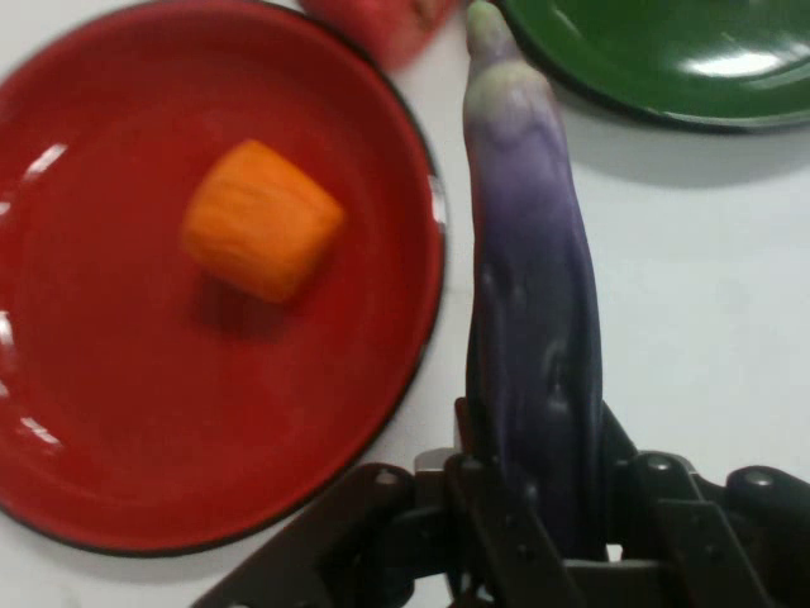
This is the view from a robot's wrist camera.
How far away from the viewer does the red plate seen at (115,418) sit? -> 0.320 meters
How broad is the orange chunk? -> 0.052 meters
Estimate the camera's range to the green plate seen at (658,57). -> 0.334 meters
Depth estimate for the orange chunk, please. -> 0.288 meters
